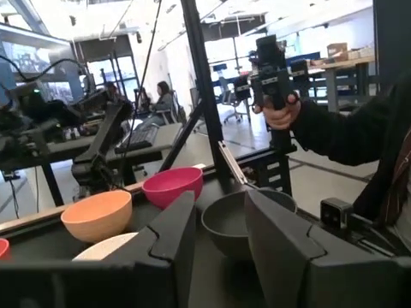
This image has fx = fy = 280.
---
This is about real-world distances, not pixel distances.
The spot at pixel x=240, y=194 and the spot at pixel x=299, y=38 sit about 5202 mm from each other.
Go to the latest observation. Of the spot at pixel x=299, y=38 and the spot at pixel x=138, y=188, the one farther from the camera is the spot at pixel x=299, y=38.
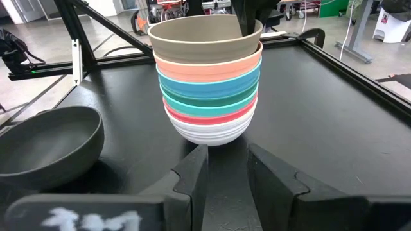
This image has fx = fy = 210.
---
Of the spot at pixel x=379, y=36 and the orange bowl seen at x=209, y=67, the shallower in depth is the orange bowl seen at x=209, y=67.
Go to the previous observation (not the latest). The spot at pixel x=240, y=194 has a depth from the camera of 506 mm.
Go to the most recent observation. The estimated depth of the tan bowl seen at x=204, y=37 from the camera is 340 mm.
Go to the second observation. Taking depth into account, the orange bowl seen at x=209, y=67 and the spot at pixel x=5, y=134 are 334 mm apart.
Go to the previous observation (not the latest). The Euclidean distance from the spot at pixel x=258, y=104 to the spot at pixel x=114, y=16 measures 4938 mm.
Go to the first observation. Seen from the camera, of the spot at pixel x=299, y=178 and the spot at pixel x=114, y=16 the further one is the spot at pixel x=114, y=16.
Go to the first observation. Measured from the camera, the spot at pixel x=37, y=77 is 1188 mm away.
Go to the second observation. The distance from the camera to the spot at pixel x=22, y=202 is 34 mm.
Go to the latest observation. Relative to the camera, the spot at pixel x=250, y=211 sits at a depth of 263 mm.
